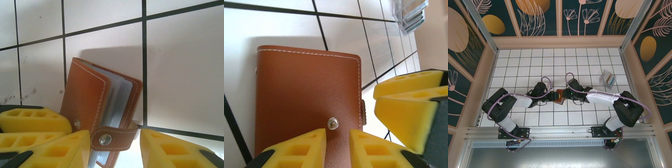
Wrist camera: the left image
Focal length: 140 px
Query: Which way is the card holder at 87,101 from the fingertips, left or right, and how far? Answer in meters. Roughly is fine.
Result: 0.02 to the left
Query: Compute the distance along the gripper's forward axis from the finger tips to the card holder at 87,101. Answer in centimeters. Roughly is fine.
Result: 3
